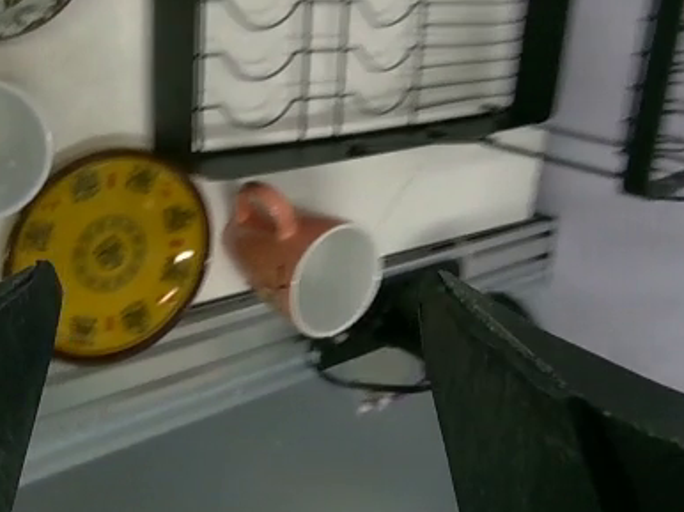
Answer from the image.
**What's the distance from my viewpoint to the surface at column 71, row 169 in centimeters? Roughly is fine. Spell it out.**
Forty-one centimetres.

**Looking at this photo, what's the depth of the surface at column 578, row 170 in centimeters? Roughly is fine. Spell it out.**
Eighty-five centimetres.

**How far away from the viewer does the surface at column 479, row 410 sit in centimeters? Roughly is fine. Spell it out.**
Eleven centimetres.

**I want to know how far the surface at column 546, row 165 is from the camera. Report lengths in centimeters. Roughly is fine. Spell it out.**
Eighty-seven centimetres.

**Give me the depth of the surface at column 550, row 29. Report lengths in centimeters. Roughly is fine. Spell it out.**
Sixty-five centimetres.

